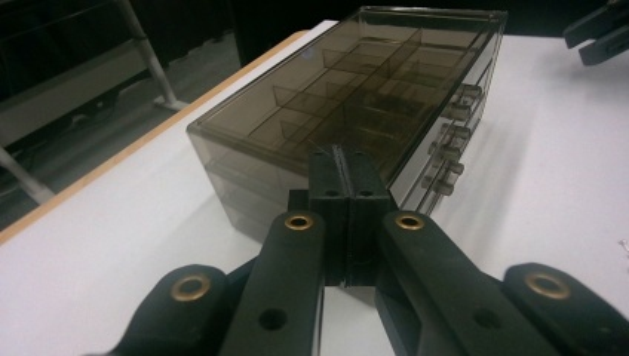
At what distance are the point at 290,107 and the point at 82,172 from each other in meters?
1.703

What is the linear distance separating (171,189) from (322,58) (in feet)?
0.629

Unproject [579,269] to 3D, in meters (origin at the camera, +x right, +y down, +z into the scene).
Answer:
(0.173, 0.059, 0.208)

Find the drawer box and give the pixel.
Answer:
(349,89)

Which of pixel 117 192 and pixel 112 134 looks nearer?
pixel 117 192

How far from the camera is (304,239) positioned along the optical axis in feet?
0.227

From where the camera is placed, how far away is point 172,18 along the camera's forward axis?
7.550ft

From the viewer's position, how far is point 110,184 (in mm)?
331

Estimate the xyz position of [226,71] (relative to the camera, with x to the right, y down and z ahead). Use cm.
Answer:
(-62.9, -75.6, 228.3)

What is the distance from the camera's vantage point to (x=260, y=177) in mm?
182

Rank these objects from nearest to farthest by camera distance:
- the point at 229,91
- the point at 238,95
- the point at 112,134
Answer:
the point at 238,95 < the point at 229,91 < the point at 112,134

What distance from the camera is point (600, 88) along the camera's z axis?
0.348m

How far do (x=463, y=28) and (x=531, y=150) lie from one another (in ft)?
0.413

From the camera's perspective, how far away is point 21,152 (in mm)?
1681

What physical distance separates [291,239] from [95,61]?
189.0 cm

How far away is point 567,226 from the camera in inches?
9.14

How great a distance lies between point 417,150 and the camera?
16.4cm

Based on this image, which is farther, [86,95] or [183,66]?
[183,66]
